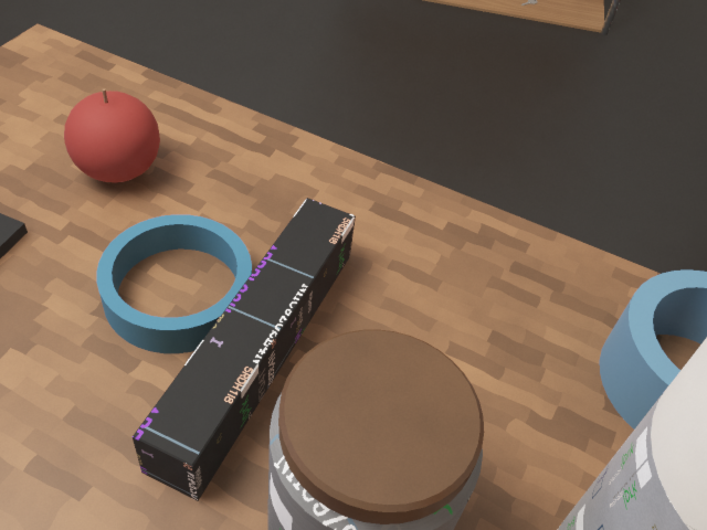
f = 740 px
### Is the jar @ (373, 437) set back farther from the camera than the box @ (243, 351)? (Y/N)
N.

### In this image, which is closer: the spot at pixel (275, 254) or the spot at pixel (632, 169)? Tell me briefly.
The spot at pixel (275, 254), by the look of it.

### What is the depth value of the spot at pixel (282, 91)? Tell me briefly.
1716mm, roughly.

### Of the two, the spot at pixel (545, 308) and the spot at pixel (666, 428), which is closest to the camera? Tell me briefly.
The spot at pixel (666, 428) is the nearer one.

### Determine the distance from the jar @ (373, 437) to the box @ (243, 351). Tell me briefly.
Looks like 130mm.

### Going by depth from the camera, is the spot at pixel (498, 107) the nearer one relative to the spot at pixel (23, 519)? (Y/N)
N.

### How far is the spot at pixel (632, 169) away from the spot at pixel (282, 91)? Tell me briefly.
My estimate is 807mm.

